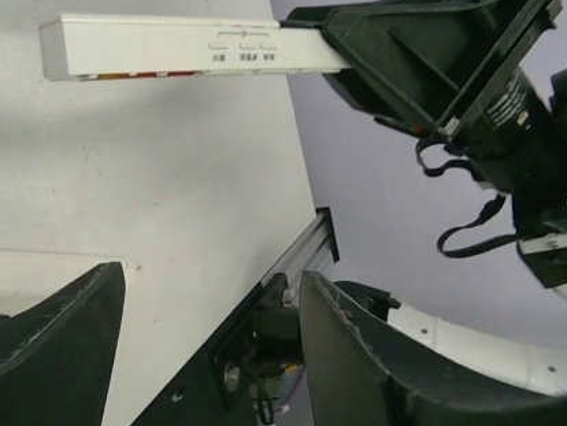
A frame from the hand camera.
Prompt: Compute the depth of the spot at (x=226, y=252) in camera coordinates. Roughly is fine.
Response: 57 centimetres

Prompt: Compute the depth of the spot at (x=299, y=106) in camera coordinates. Roughly is fine.
Response: 81 centimetres

Prompt: Compute the depth of the spot at (x=336, y=237) in camera coordinates. Roughly is fine.
Response: 89 centimetres

Prompt: Compute the depth of the spot at (x=10, y=425) in camera coordinates. Roughly is fine.
Response: 7 centimetres

Prompt: Compute the depth of the spot at (x=93, y=299) in camera coordinates. Roughly is fine.
Response: 12 centimetres

Prompt: Compute the depth of the spot at (x=289, y=106) in camera coordinates. Roughly is fine.
Response: 78 centimetres

Prompt: Roughly how far is the spot at (x=254, y=7) from the spot at (x=289, y=106) in the actual scene? Roughly is fine.
Response: 15 centimetres

Prompt: Depth estimate for the spot at (x=254, y=7), please. Roughly is fine.
Response: 70 centimetres

